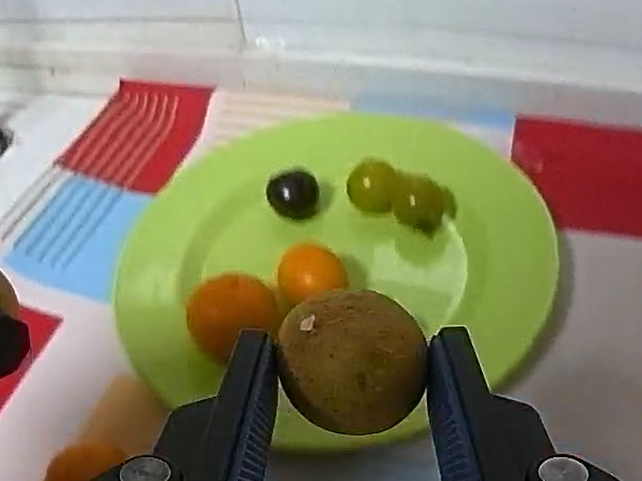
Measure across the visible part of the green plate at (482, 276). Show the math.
Physical size: about 22.0 cm
Edges: (117, 268), (557, 241)
Size in pixels = sqrt((557 - 117)^2 + (268 - 241)^2) = 441 px
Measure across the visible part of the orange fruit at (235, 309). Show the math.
Physical size: about 4.0 cm
Edges: (192, 335), (270, 289)
Size in pixels = sqrt((270 - 192)^2 + (335 - 289)^2) = 91 px
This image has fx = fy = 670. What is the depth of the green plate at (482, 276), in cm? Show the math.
Distance from the camera = focal length * physical size / size in pixels = 670 * 22.0 / 441 = 33.4 cm
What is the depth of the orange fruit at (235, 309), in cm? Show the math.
Distance from the camera = focal length * physical size / size in pixels = 670 * 4.0 / 91 = 29.5 cm
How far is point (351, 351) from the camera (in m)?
0.109
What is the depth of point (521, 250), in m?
0.309
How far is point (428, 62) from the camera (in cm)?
40.7
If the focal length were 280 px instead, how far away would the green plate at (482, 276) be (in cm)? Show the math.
Distance from the camera = focal length * physical size / size in pixels = 280 * 22.0 / 441 = 14.0 cm
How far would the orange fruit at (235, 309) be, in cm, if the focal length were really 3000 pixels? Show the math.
Distance from the camera = focal length * physical size / size in pixels = 3000 * 4.0 / 91 = 131.9 cm
